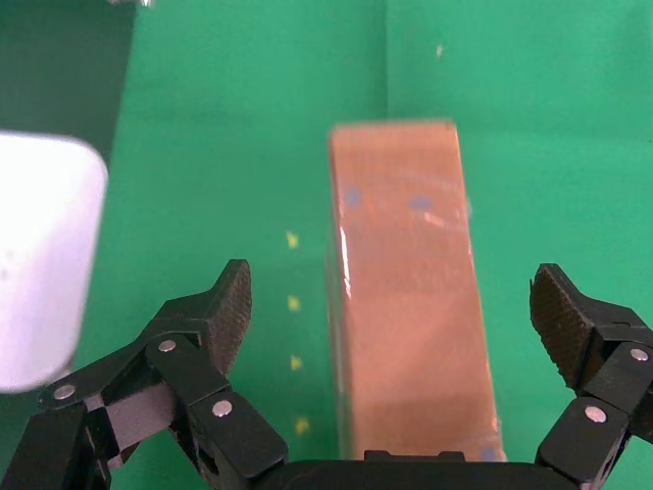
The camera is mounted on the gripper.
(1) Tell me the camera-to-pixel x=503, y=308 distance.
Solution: roughly 38.9 centimetres
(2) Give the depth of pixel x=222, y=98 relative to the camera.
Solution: roughly 44.2 centimetres
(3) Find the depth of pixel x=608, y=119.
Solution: roughly 41.9 centimetres
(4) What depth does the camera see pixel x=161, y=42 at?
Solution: roughly 46.5 centimetres
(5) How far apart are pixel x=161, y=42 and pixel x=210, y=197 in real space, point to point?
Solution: roughly 17.8 centimetres
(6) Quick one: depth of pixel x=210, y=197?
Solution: roughly 41.9 centimetres
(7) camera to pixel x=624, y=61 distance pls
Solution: roughly 43.4 centimetres
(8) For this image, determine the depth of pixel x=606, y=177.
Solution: roughly 40.5 centimetres
